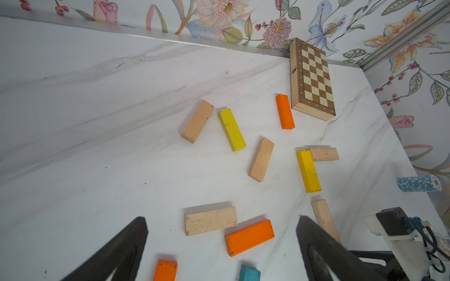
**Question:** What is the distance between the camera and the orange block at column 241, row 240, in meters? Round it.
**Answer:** It's 0.27 m away.

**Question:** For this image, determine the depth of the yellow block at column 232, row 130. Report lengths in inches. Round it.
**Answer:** I'd estimate 13 in.

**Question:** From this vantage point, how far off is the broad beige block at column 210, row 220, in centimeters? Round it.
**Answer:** Approximately 26 cm.

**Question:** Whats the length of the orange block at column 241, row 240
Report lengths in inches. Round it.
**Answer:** It's 4 in long.

